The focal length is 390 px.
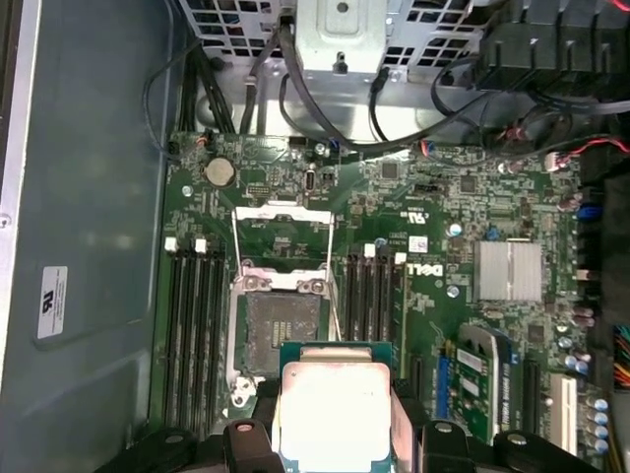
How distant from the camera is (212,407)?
10.66 inches

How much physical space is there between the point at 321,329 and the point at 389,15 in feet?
0.68

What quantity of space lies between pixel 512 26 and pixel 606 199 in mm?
132

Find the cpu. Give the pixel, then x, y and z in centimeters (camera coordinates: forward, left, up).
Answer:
(335, 406), at (15.0, -0.9, -6.4)

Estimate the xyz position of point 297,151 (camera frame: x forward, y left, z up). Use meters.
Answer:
(0.286, 0.011, 0.065)

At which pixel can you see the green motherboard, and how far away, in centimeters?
[443, 256], 28.2 centimeters

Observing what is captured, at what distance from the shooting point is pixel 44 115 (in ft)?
0.52

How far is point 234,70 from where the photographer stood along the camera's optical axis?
1.010ft

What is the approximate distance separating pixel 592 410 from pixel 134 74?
37.6 cm

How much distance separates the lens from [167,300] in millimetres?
276

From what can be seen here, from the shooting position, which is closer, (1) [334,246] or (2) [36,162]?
(2) [36,162]

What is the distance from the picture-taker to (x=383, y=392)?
0.15 metres

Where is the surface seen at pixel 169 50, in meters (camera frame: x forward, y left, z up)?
(0.280, 0.103, 0.137)

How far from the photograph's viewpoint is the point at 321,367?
15.1 cm

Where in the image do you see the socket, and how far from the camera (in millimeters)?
(283,330), 273 millimeters

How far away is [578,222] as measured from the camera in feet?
0.93

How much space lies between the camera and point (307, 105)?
23.1cm

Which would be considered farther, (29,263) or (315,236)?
(315,236)

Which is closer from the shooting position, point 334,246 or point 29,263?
point 29,263
